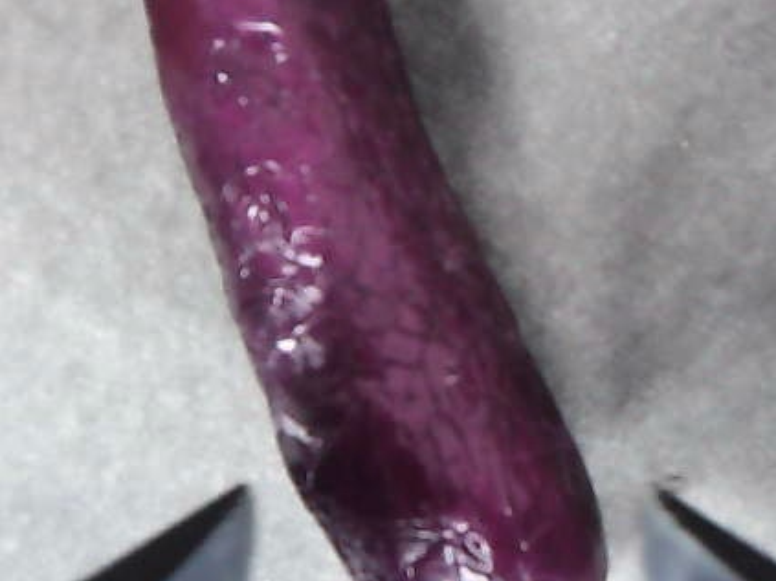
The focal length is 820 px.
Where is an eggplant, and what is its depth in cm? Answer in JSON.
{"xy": [428, 448], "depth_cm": 12.1}
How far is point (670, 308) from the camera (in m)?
0.144
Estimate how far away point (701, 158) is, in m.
0.137
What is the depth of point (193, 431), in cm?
17.0
